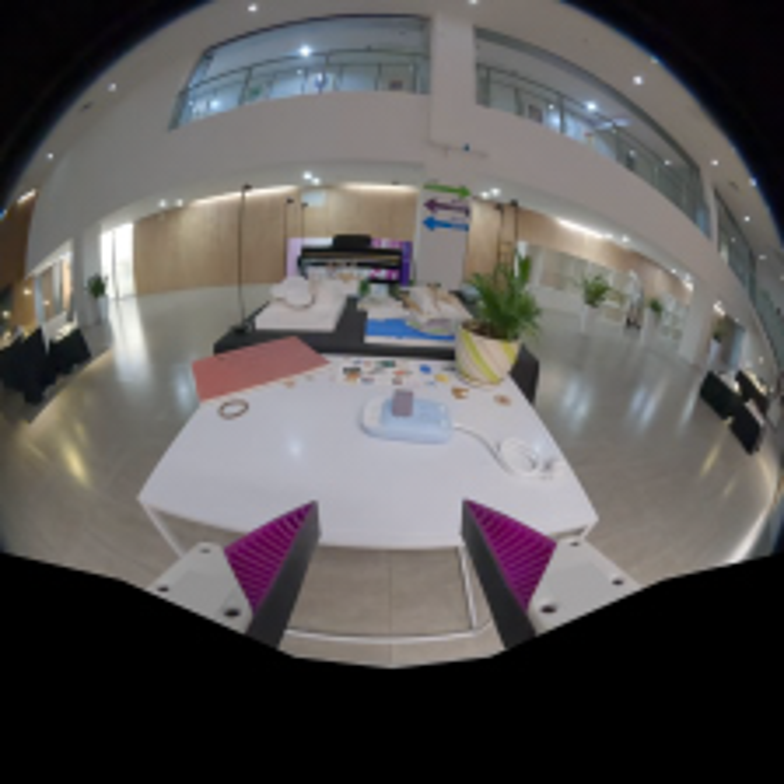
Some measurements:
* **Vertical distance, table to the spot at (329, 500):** 0.000 metres.
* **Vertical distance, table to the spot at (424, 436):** 0.016 metres.
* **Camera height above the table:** 0.372 metres.
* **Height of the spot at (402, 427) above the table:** 0.028 metres.
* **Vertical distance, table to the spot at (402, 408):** 0.051 metres.
